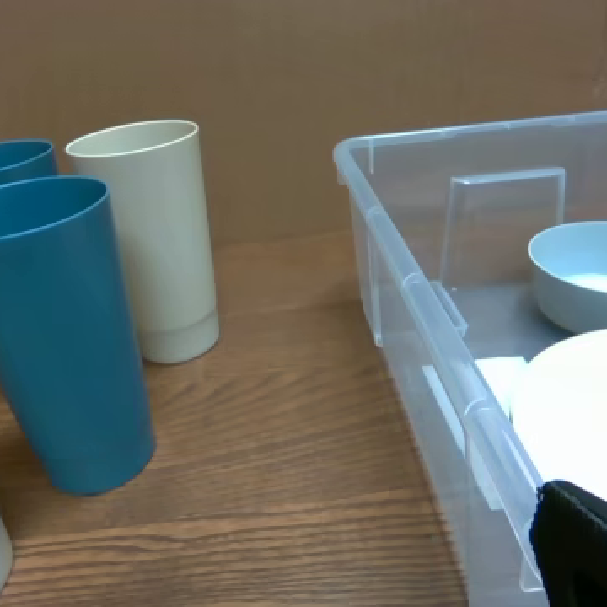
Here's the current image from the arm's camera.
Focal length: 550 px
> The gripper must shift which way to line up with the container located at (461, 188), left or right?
right
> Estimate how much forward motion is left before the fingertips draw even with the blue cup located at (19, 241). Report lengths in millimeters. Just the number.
148
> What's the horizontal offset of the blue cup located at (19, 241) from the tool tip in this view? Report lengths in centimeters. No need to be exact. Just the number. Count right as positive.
-11
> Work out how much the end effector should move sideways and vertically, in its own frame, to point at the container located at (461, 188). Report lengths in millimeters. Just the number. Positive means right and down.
(152, 36)
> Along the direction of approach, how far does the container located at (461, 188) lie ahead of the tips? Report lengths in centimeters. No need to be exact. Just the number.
36
